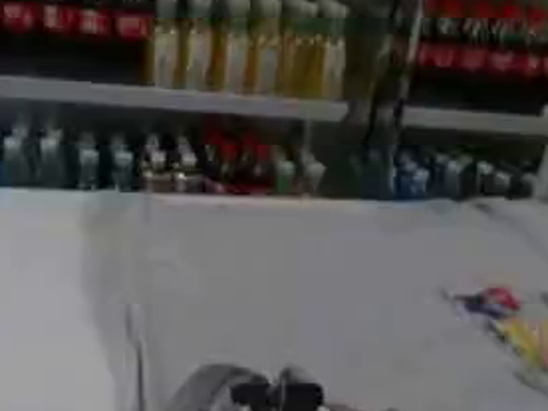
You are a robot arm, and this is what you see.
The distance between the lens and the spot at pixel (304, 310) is 46 cm.
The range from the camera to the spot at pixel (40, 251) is 48 cm.
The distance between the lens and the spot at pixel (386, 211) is 67 cm.
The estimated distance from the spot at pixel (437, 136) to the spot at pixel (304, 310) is 137 cm.
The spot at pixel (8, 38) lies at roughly 126 cm from the camera.
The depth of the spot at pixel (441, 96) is 153 cm.
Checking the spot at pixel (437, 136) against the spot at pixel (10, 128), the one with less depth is the spot at pixel (10, 128).
